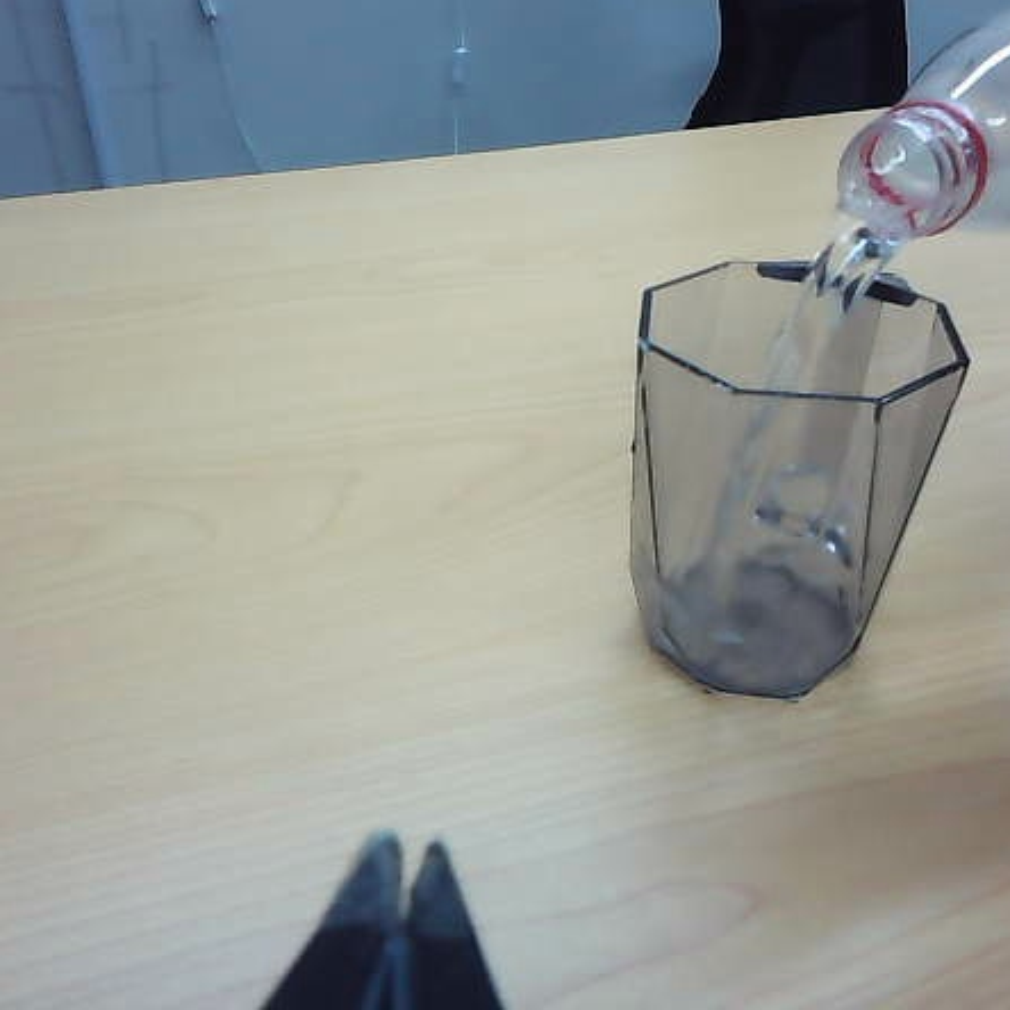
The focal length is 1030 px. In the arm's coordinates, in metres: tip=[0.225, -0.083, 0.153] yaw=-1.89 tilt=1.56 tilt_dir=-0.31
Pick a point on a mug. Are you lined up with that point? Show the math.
Mug: pixel (790, 476)
Spot straight below the gripper: below the picture
Error right in the picture: about 0.072 m
Error up in the picture: about 0.147 m
Picture right, in the arm's axes = (cos(yaw), sin(yaw)) = (cos(-1.89), sin(-1.89)) = (-0.314, -0.949)
Picture up, in the arm's axes = (-sin(yaw), cos(yaw)) = (0.949, -0.314)
Move = error right * picture right + error up * picture up = 0.072 * (-0.314, -0.949) + 0.147 * (0.949, -0.314) = (0.117, -0.114) m
New position = tip + move = (0.225, -0.083) + (0.117, -0.114) = (0.342, -0.197) m
Distance to move = sqrt(0.117^2 + (-0.114)^2) = 0.163 m
Lined up (within 0.02 m)? 0.163 >= 0.02, so no
